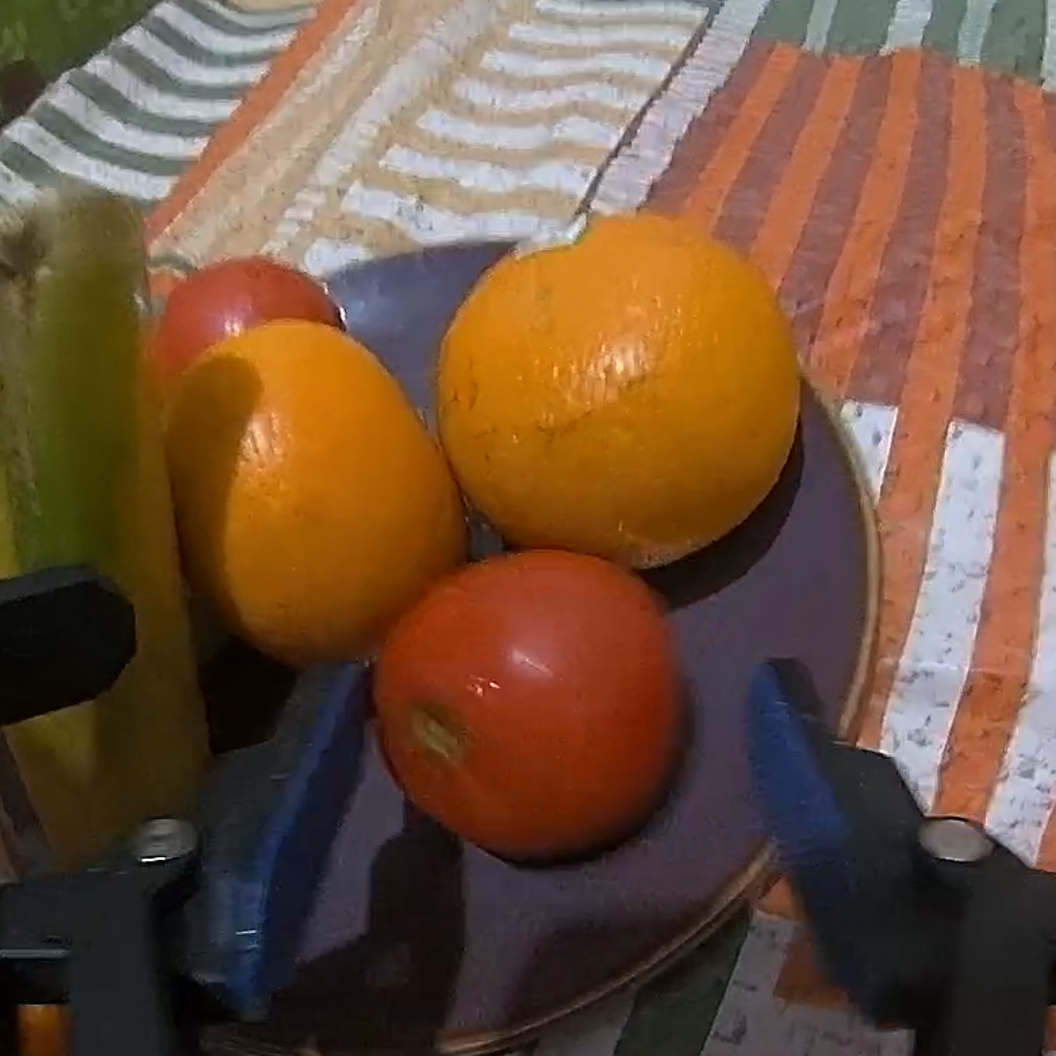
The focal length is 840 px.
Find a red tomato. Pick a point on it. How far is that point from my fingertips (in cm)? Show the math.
Where the fingertips would meet: at (558, 706), depth ≈ 12.9 cm
Red tomato: at (525, 687), depth ≈ 10.8 cm
Forward = object depth − fingertip depth = 10.8 − 12.9 = -2.1 cm
Right of the fingertips ≈ -0.5 cm
Down from the fingertips ≈ -0.9 cm
Total distance = √(forward² + right² + down²) = √((-2.1)² + (-0.5)² + (-0.9)²) = 2.3 cm
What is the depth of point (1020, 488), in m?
0.149
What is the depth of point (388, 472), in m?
0.129
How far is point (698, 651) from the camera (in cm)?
14.5
